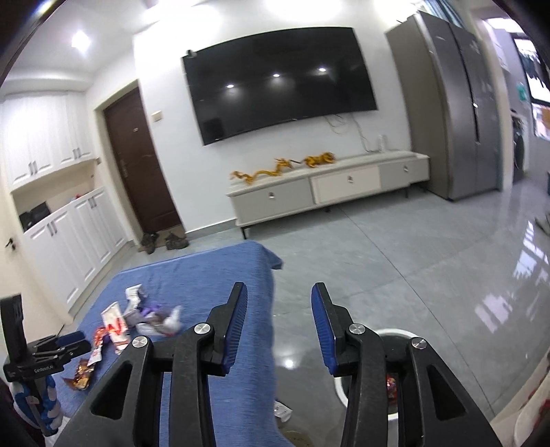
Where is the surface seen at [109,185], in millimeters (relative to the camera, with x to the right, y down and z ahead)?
(-2194, -632, 2041)

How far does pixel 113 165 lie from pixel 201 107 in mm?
1677

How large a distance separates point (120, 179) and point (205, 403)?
3106 millimetres

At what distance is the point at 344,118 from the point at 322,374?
184.4 cm

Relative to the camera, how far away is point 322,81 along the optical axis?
139.0 cm

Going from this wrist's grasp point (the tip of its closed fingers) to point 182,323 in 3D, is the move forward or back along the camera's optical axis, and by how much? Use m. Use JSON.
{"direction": "forward", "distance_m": 0.243}

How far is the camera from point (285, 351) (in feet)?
2.449

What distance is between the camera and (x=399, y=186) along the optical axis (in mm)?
1607

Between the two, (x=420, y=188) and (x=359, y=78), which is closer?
(x=359, y=78)

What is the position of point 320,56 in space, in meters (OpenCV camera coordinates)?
(0.342, -1.474, 1.277)

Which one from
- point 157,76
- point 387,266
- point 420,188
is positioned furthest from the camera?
point 420,188

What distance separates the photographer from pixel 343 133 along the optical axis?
65.33 inches

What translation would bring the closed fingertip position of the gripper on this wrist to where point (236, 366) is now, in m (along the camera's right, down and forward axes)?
(-0.065, 0.162, 0.141)

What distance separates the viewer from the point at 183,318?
0.385m

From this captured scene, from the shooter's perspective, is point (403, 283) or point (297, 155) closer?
point (403, 283)

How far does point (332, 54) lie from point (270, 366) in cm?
203.3

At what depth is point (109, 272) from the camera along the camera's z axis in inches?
73.34

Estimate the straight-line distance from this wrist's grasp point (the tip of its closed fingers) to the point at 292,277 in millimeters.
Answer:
1055

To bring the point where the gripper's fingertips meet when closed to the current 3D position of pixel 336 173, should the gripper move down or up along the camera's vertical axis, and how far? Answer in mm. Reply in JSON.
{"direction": "up", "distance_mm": 503}

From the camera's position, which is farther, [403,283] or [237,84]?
[237,84]

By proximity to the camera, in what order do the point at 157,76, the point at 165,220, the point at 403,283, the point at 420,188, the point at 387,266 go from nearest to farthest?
the point at 403,283 → the point at 387,266 → the point at 157,76 → the point at 420,188 → the point at 165,220

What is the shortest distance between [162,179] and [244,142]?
134.2 cm

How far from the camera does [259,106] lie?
1.468m

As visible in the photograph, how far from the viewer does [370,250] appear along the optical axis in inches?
46.66

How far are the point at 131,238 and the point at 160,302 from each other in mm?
2604

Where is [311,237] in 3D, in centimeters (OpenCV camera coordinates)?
(22.6, 1.9, 149.4)

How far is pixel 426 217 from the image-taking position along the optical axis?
4.331 feet
